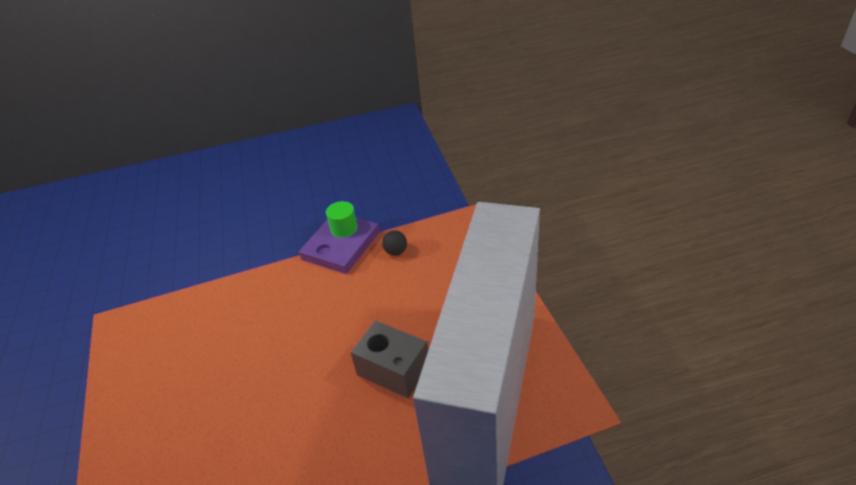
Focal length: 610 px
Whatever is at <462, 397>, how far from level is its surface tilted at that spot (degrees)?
0°.
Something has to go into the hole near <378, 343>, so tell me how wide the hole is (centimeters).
2.5 cm.
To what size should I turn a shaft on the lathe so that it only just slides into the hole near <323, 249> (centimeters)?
2.1 cm.
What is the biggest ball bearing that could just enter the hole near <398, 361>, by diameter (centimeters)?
1.1 cm.
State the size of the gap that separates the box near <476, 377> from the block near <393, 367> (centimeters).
4.1 cm.
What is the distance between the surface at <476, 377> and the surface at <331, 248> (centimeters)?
41.0 cm.
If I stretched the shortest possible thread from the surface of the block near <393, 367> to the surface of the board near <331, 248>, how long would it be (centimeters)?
13.0 cm.
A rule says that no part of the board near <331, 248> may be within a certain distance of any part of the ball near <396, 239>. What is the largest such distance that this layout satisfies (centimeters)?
2.5 cm.
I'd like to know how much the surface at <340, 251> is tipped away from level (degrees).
0°.
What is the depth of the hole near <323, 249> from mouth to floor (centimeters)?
0.6 cm.
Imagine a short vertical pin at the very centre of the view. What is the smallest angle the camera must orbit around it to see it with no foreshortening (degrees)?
43°.
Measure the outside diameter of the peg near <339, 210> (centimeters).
3.8 cm.
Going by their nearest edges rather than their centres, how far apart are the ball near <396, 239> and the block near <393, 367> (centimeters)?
14.0 cm.
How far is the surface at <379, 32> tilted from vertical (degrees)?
0°.
